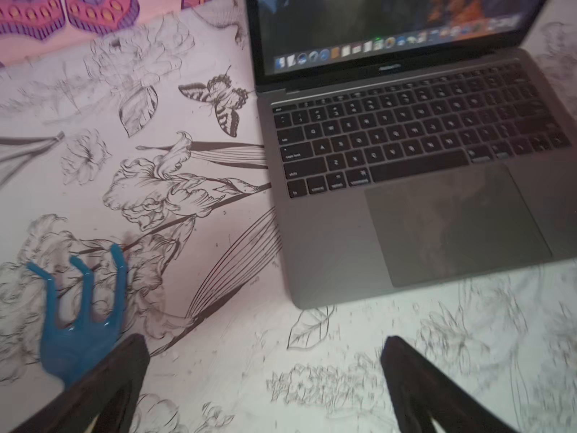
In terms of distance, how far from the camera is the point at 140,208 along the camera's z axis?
0.762 feet

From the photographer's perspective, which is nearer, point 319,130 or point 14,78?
point 319,130

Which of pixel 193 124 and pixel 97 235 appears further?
pixel 193 124

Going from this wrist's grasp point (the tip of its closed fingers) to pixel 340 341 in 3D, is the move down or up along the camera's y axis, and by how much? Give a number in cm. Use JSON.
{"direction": "down", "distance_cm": 4.8}

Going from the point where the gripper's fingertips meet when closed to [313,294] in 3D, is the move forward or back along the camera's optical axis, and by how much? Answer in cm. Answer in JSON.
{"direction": "forward", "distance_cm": 11.2}

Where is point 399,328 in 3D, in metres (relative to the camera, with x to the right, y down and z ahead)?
(0.090, 0.087, 0.212)

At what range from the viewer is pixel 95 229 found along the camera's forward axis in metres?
0.225

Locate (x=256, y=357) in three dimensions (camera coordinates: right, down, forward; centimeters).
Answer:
(-2.7, 10.8, 20.0)

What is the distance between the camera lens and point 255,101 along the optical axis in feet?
0.896

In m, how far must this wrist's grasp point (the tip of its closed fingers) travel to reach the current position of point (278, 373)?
0.124

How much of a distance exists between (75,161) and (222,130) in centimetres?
16.5

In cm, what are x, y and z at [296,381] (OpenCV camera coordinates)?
(0.6, 12.3, 19.7)

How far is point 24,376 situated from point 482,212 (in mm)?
421

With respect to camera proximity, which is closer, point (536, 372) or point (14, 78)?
point (536, 372)

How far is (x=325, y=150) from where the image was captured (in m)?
0.246

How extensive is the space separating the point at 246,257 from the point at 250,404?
10.8 cm

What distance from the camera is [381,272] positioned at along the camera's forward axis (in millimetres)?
215

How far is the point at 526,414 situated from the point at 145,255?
328 mm

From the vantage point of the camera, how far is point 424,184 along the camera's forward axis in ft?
0.789

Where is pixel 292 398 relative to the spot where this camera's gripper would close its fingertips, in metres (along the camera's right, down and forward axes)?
(0.011, 0.085, 0.098)

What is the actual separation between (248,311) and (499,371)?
7.93 inches

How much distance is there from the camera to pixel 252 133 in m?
0.261

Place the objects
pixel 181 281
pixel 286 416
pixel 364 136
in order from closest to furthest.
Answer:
pixel 286 416 → pixel 181 281 → pixel 364 136

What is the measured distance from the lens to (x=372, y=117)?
0.260 metres

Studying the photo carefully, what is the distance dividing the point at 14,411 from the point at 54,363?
0.050 m

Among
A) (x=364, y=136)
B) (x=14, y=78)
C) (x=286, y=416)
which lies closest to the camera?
(x=286, y=416)

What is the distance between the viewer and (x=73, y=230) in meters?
0.224
